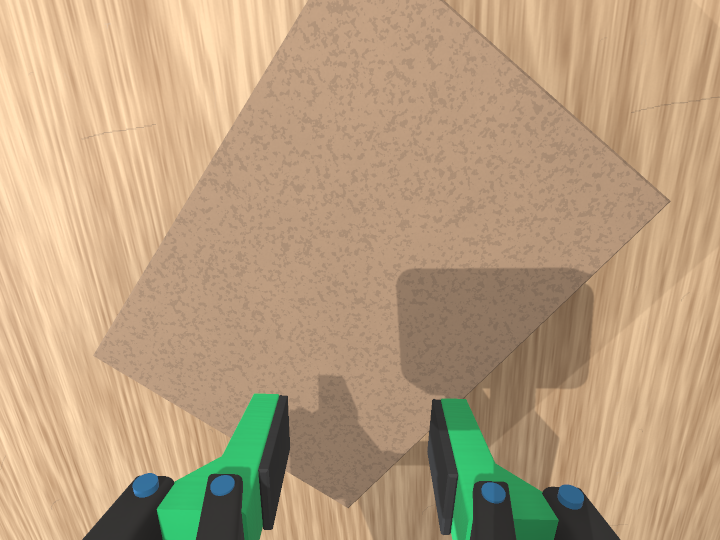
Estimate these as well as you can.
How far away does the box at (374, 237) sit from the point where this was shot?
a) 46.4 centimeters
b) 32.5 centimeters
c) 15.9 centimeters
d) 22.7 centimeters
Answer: c) 15.9 centimeters
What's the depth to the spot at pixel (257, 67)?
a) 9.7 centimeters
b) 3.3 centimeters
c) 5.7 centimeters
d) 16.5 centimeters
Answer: d) 16.5 centimeters
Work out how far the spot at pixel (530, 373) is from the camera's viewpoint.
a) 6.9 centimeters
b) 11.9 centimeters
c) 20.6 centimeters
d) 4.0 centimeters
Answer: c) 20.6 centimeters
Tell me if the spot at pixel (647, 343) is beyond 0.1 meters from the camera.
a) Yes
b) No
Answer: a) Yes
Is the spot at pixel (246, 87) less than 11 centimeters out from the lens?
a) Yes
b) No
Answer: b) No
